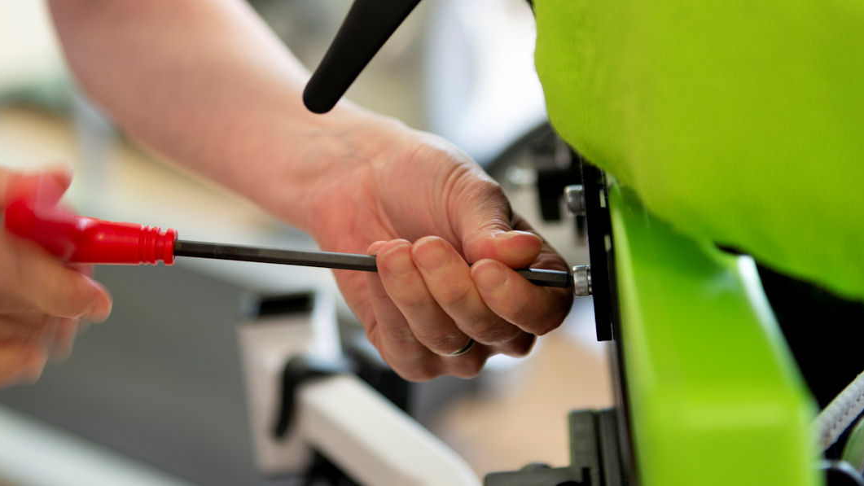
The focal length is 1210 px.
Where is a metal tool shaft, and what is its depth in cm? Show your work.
Pixel: (323, 260)
Edges: (175, 247), (569, 279)
Apparent size = sqrt((569 - 175)**2 + (279 - 247)**2) = 395 px
Physical size ~ 16.0 cm
Distance from the camera = focal length * physical size / apparent size = 1210 * 16.0 / 395 = 49.0 cm
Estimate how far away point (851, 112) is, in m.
0.335
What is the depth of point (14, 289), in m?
0.443
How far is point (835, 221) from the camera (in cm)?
34.0
